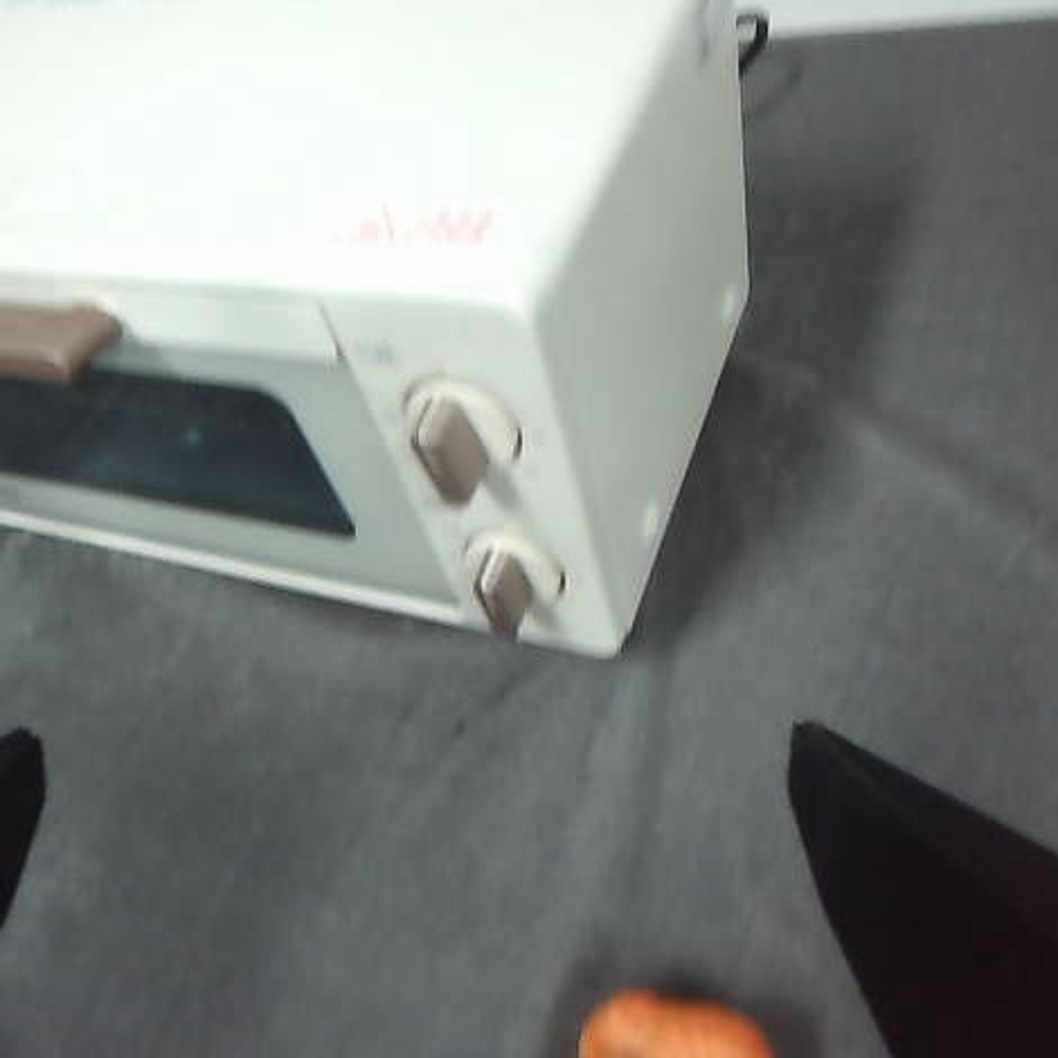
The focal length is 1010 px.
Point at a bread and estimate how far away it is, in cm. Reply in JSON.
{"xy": [676, 1027], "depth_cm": 29.2}
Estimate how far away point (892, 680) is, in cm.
36.7
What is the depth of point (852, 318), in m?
0.478
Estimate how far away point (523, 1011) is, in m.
0.335
